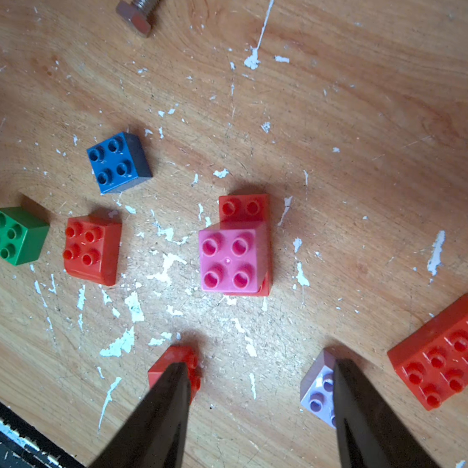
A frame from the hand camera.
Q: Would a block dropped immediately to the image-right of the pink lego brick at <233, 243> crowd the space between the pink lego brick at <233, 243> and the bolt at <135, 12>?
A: No.
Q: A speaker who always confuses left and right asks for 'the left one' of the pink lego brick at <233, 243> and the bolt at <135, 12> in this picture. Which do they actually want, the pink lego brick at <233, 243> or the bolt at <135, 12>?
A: The pink lego brick.
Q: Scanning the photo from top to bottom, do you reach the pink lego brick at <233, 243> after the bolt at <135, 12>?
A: Yes.
